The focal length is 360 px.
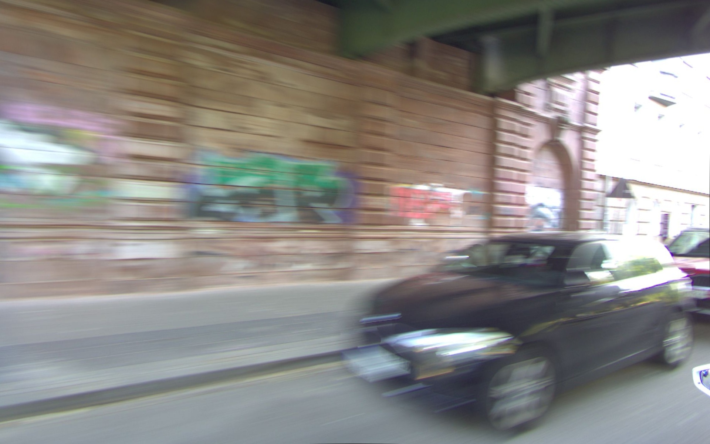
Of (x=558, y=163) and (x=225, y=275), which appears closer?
(x=225, y=275)

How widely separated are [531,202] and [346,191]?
6791mm

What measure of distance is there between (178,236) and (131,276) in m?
0.88

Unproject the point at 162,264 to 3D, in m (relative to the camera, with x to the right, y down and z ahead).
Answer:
(-3.11, 0.61, 5.82)

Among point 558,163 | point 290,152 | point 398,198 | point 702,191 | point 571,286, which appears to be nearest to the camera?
point 571,286

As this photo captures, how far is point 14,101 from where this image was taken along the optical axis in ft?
16.5

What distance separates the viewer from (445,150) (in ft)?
29.3

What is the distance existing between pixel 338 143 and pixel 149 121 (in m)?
3.40

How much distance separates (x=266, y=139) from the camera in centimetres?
674

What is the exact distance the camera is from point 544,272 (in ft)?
16.8

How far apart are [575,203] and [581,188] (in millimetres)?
544

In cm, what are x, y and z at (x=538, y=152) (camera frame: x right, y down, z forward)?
(572, -217, 1150)

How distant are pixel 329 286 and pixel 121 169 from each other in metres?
4.04

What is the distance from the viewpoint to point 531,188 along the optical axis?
11.3 meters

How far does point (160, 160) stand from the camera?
5.85 meters

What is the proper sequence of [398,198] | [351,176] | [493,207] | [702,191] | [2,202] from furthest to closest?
[702,191], [493,207], [398,198], [351,176], [2,202]

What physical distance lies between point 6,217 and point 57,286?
1125 millimetres

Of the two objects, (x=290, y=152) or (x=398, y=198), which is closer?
(x=290, y=152)

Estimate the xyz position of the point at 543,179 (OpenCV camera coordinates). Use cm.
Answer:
(597, -140, 1169)

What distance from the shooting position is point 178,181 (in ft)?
20.1

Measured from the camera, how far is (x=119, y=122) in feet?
18.1

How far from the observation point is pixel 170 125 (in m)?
5.84

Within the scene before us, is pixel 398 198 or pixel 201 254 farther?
pixel 398 198
